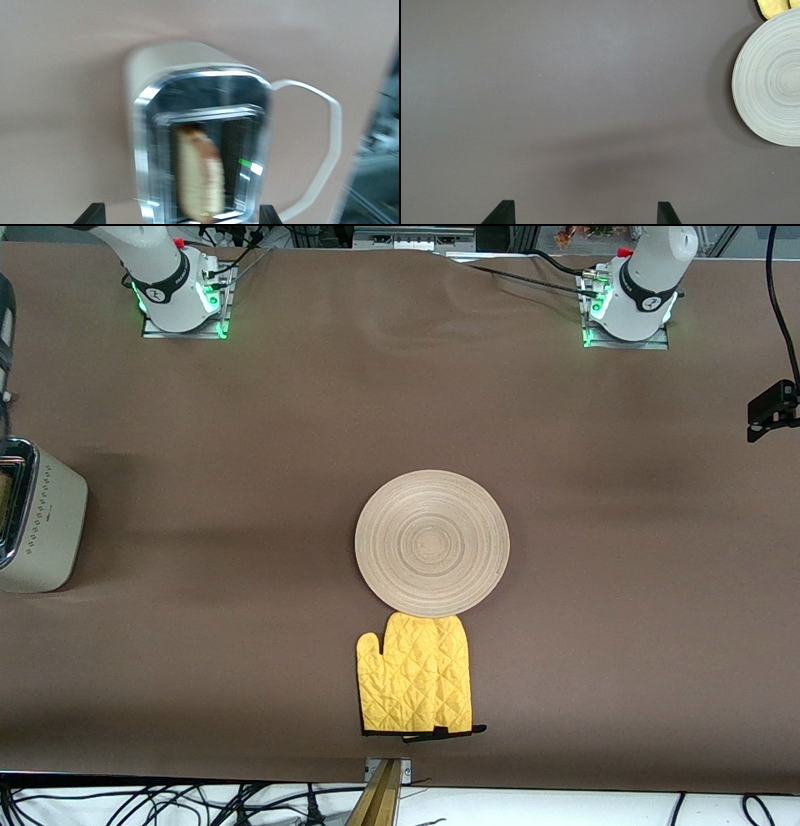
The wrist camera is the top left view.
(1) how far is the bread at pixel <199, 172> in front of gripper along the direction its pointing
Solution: 10.3 cm
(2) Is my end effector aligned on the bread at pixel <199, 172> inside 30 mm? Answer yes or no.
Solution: Yes
